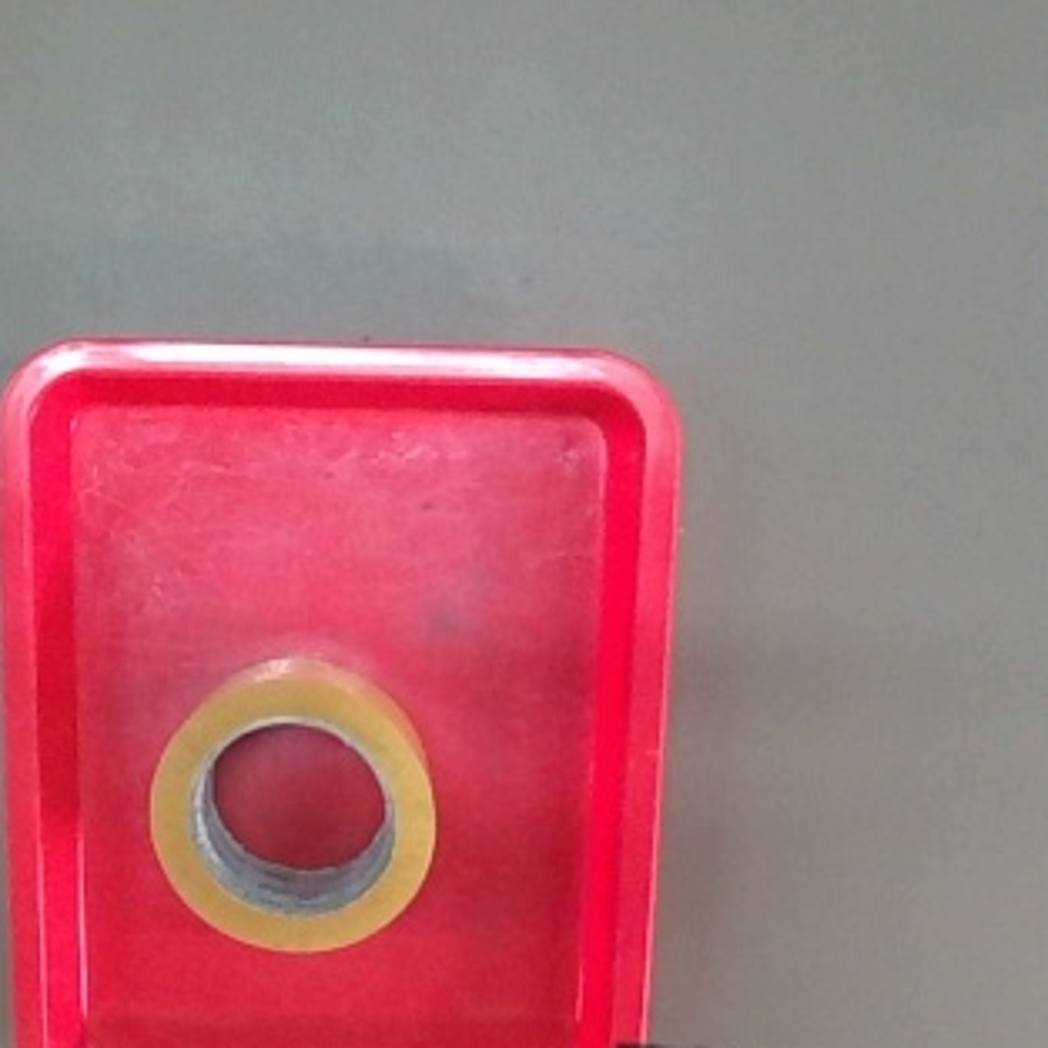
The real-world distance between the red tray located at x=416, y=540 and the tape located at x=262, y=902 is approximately 6 inches.
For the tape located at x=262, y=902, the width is 4 inches.
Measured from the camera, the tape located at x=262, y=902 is 21 inches away.
